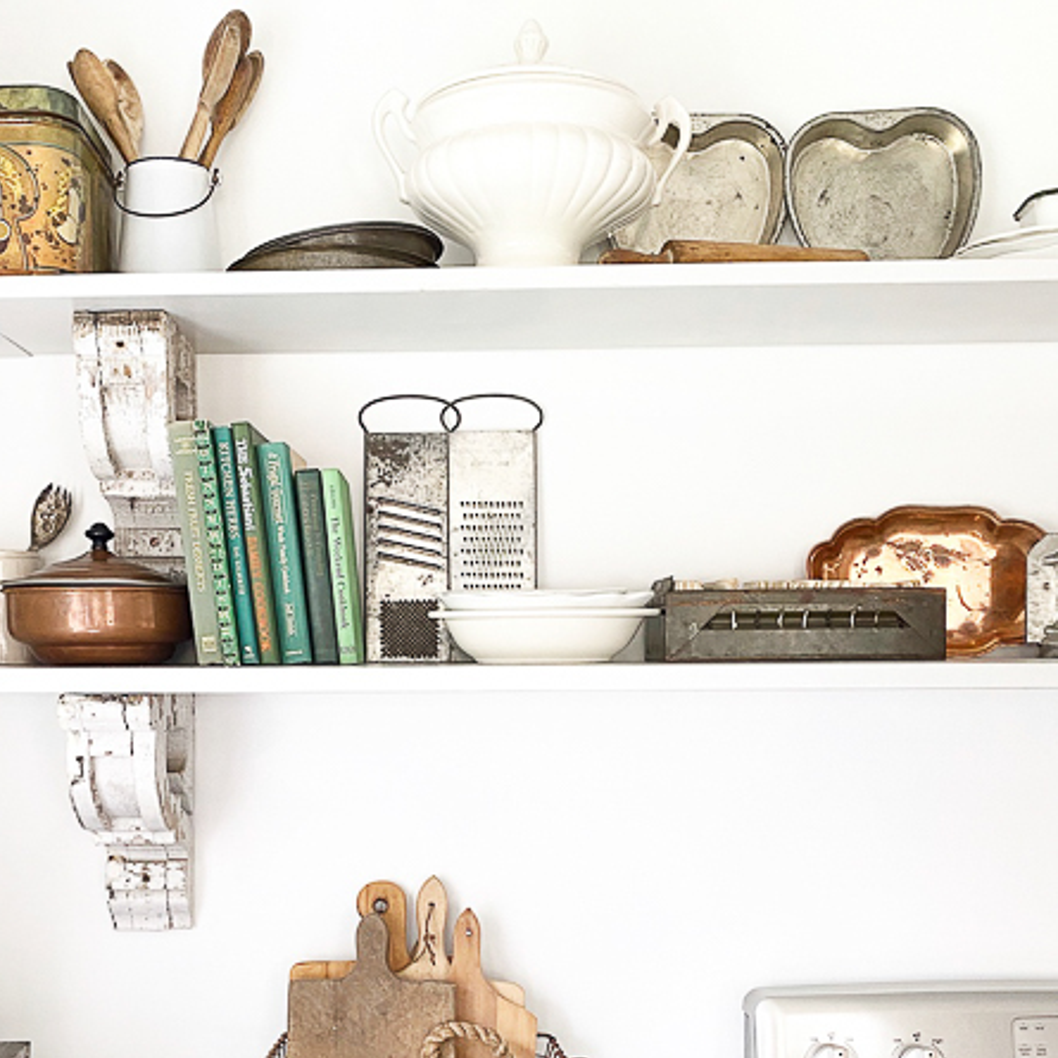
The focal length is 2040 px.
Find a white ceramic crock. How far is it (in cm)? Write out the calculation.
Position in the image: (529, 158)
Opposite edges: (386, 158), (683, 155)
Size in the image = √((683 - 386)² + (158 - 155)²) = 297 px
Physical size ≈ 27.8 cm
Distance = focal length · physical size / size in the image = 2040 · 27.8 / 297 = 190.9 cm
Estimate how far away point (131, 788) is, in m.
2.002
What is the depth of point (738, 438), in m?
2.142
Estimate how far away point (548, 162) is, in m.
1.888
